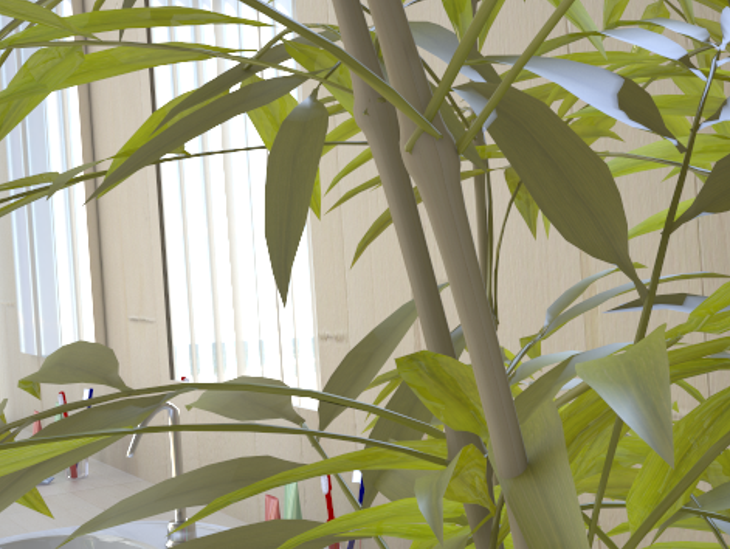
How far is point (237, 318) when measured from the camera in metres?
2.23

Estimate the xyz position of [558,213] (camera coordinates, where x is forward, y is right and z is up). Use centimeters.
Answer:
(30, 4, 1)

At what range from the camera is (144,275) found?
8.62 ft

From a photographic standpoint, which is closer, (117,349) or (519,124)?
(519,124)

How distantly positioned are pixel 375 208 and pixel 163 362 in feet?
3.03

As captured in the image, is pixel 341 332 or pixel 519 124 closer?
pixel 519 124

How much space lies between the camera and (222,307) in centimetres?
229

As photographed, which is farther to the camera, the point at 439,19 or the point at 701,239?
the point at 439,19

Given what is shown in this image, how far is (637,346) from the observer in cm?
22

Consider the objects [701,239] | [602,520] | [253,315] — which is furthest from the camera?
[253,315]

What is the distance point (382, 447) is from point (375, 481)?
8 centimetres

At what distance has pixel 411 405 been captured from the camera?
478 mm

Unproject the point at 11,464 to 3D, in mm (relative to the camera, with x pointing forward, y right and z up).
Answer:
(337, -83, -45)

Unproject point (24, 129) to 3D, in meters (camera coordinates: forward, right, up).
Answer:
(3.27, -0.78, 0.34)

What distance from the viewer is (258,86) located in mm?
483

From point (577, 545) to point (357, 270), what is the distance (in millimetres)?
1582

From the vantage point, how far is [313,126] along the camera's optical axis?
1.47ft

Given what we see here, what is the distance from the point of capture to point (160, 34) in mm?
2463

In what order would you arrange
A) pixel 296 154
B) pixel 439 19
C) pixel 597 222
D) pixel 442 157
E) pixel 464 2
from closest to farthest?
pixel 442 157, pixel 597 222, pixel 296 154, pixel 464 2, pixel 439 19

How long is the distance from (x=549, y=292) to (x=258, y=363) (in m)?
0.84

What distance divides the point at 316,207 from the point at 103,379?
180 mm

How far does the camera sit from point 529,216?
680 mm

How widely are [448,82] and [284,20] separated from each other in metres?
0.03
